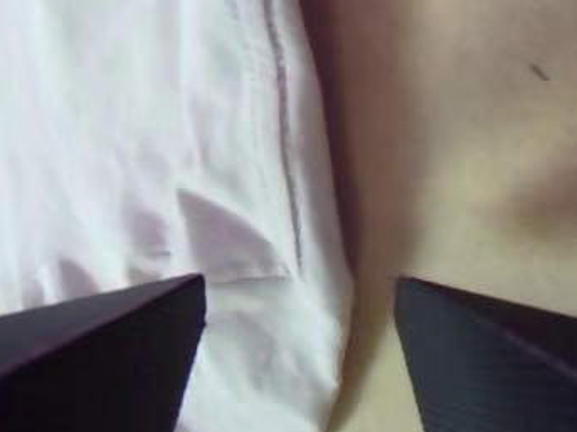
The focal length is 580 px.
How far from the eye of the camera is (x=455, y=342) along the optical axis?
0.265ft

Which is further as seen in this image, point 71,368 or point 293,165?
point 293,165

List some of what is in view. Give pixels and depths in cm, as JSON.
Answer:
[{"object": "shirt", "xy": [71, 10], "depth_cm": 16.4}]

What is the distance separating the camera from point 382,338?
0.148m

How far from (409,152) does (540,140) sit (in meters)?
0.029

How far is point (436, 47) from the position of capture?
4.12 inches

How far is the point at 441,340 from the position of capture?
3.40 inches

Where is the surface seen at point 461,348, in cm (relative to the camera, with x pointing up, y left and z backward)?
(-1.9, -2.4, -7.8)

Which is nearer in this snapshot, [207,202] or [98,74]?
[207,202]

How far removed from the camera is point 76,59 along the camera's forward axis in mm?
172

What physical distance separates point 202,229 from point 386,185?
50 mm

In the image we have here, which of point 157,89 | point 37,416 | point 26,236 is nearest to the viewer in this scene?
point 37,416

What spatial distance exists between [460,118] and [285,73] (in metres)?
0.039

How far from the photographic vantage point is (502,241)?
0.377ft

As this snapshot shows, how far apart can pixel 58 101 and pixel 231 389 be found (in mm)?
116

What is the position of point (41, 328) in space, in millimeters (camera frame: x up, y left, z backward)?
(-14, 29, -63)

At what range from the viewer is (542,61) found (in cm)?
9.4

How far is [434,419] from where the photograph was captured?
9.2cm
